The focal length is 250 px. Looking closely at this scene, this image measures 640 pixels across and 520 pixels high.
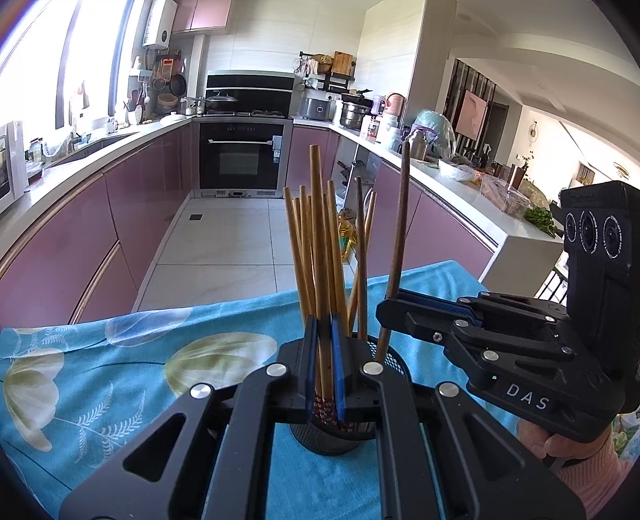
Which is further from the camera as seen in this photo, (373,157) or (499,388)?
(373,157)

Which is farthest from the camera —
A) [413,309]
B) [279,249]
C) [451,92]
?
[451,92]

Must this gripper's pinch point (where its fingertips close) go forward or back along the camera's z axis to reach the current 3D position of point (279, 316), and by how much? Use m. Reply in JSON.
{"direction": "forward", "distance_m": 0.178}

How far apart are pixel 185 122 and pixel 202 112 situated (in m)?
0.496

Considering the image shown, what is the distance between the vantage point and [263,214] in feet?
6.768

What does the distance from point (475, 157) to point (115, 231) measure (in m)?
3.140

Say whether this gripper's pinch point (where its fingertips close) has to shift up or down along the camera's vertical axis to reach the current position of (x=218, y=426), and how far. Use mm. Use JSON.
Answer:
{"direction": "down", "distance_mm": 20}

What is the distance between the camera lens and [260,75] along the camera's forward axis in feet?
6.296

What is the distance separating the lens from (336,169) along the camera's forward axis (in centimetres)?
197.1

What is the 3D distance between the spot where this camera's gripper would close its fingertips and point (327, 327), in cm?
1.0

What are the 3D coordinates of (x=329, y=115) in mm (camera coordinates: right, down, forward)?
(65, -1413, 2148)

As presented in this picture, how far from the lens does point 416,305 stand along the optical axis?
0.412 ft

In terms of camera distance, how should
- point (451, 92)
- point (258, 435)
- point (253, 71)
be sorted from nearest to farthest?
point (258, 435)
point (253, 71)
point (451, 92)

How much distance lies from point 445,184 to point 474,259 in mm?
307

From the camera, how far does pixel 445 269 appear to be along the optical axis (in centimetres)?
47.3

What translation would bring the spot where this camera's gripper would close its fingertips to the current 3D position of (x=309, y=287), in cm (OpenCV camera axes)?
(-0.7, -1.8, 1.8)

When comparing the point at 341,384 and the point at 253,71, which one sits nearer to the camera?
the point at 341,384

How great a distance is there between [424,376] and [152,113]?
2.726 metres

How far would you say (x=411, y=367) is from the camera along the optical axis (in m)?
0.277

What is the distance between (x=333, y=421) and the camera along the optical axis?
0.435 ft

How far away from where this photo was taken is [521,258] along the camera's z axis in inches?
23.37

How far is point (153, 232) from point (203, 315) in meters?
1.337

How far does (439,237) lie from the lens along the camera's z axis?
2.655 ft

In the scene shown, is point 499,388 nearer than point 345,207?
Yes

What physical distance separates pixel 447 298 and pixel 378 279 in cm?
13.4

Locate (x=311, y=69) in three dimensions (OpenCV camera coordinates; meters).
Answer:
(-0.115, -1.973, 2.018)

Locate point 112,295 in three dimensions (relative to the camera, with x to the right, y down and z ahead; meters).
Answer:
(-0.873, 0.151, 0.738)
